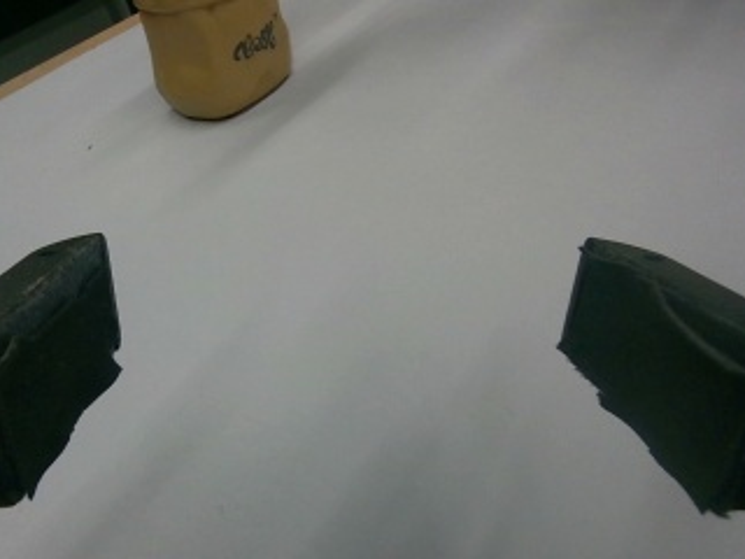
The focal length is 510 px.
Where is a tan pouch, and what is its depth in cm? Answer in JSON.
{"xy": [217, 40], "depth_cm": 26.2}
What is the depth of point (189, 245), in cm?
22.1
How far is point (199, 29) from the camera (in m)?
0.257
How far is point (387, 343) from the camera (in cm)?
16.6
